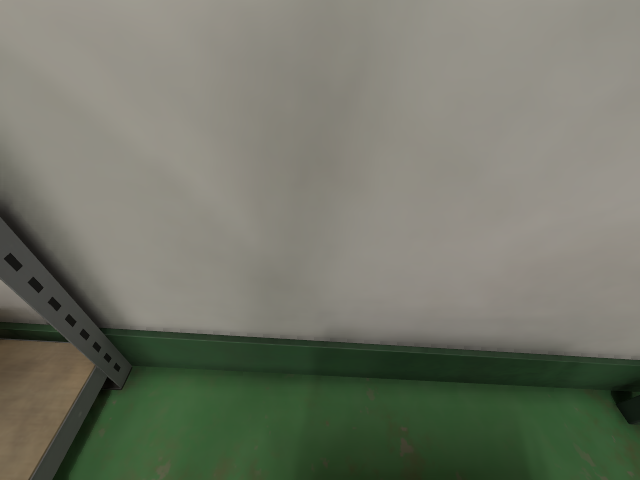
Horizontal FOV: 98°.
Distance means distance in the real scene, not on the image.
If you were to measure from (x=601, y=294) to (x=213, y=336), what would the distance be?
0.556 meters

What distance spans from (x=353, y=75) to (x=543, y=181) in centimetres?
19.6

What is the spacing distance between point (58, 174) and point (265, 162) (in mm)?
189

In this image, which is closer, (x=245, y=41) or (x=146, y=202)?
(x=245, y=41)

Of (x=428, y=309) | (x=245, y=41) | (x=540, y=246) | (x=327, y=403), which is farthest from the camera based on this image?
(x=327, y=403)

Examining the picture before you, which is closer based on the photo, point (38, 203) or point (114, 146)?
point (114, 146)

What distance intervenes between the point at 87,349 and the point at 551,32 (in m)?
0.597

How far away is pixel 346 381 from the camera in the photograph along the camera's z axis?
21.16 inches

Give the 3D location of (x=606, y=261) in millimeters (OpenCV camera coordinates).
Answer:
(332, 25, 323)

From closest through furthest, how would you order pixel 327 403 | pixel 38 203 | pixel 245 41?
pixel 245 41
pixel 38 203
pixel 327 403

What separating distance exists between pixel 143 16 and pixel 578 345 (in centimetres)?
69.4

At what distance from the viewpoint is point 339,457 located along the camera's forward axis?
1.482 ft

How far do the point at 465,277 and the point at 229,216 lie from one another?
0.288m

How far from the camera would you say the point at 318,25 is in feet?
0.574

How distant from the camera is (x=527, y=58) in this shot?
18.6 centimetres

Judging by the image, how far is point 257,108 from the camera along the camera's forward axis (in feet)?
0.688

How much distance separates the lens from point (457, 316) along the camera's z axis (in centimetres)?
40.9

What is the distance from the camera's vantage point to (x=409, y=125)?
0.713 feet

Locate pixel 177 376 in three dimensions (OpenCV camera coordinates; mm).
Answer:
(-262, 251, 512)

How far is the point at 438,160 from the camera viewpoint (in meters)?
0.238

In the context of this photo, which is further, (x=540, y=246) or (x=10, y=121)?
(x=540, y=246)

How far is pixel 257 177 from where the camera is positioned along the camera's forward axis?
9.88 inches

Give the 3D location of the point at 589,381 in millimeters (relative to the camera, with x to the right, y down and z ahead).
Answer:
(528, 277, 546)
